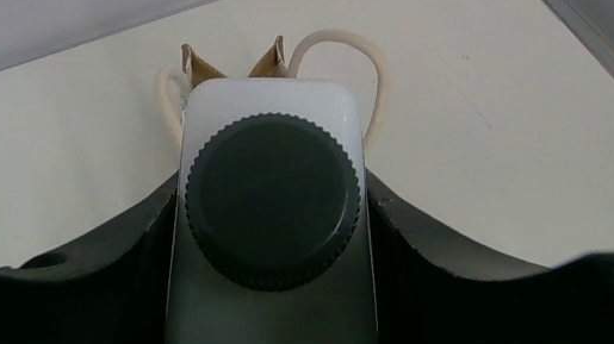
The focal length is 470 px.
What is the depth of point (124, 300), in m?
0.072
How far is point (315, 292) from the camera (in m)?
0.100
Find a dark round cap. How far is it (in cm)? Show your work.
Pixel: (271, 189)
Endpoints: (210, 262), (333, 139)
Size in the image = √((333 - 210)² + (262 - 139)²) = 174 px
Real size ≈ 3.5 cm
Distance from the camera = focal length · real size / size in the image = 470 · 3.5 / 174 = 9.5 cm
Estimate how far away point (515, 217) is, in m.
0.543
